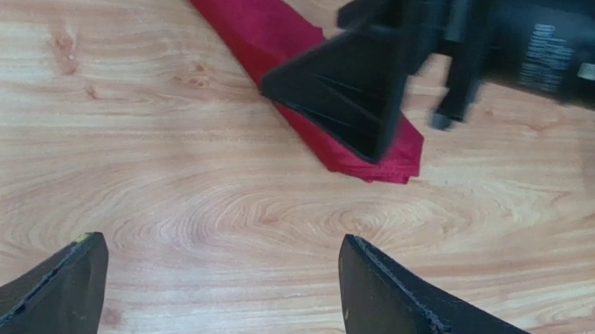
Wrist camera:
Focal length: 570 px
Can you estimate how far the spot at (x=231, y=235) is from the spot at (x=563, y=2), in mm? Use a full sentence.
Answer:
Measured in 3D, the distance from the spot at (x=563, y=2) to the spot at (x=231, y=235) is 239mm.
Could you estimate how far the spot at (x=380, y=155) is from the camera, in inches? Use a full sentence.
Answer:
The distance from the camera to the spot at (x=380, y=155) is 10.7in.
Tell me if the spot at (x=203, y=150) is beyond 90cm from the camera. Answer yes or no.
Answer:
No
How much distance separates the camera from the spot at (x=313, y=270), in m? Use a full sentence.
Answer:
The spot at (x=313, y=270) appears at a camera distance of 0.416m.
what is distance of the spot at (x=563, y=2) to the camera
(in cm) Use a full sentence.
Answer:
The depth of the spot at (x=563, y=2) is 23.9cm.
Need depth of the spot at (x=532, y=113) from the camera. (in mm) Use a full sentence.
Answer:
The distance between the lens and the spot at (x=532, y=113) is 561mm.
